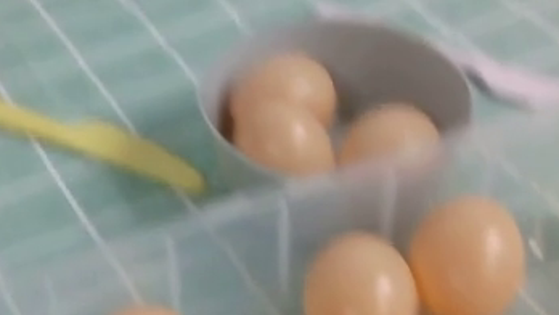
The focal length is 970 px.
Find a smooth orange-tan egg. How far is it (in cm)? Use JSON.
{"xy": [466, 257], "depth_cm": 37.1}
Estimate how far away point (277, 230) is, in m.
0.397
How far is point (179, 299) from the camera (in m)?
0.407
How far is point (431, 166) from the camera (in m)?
0.399
